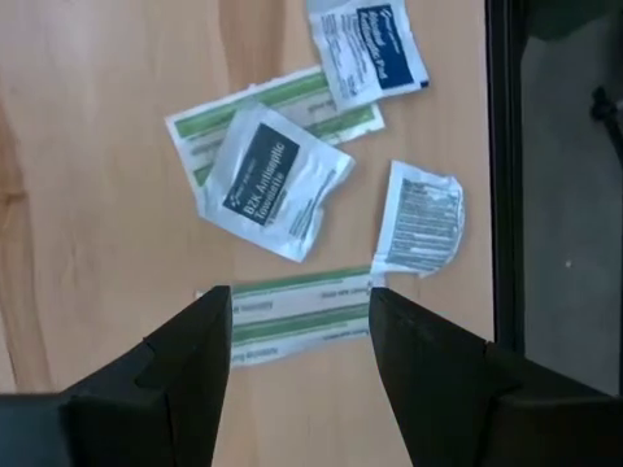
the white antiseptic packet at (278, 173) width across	4.9 cm
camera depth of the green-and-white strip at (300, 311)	18.5 cm
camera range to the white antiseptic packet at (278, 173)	17.2 cm
